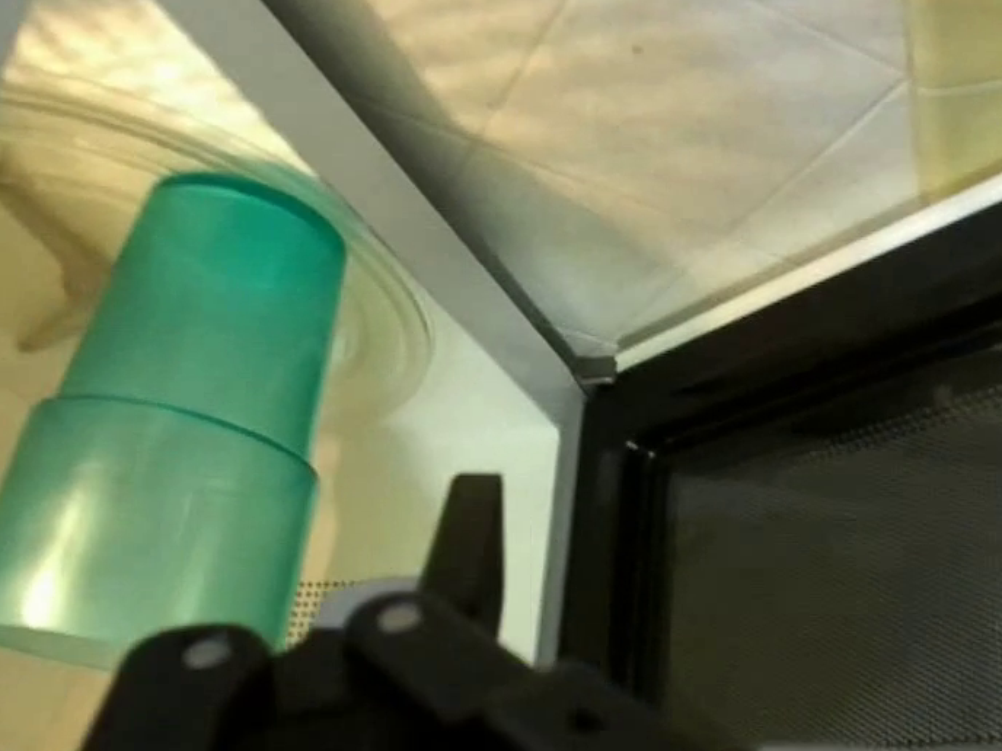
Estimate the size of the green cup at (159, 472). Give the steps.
Actual size: about 14.5 cm
Opposite edges: (105, 667), (241, 179)
Size in the image = sqrt((241 - 105)^2 + (667 - 179)^2) = 507 px
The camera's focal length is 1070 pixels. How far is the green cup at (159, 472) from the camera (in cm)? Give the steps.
Depth = focal length * actual size / size in the image = 1070 * 14.5 / 507 = 30.6 cm
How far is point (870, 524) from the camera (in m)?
0.388
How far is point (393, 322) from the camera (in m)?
0.400
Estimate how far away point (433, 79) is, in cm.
35.8
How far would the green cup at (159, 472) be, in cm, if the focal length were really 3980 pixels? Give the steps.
Depth = focal length * actual size / size in the image = 3980 * 14.5 / 507 = 113.8 cm
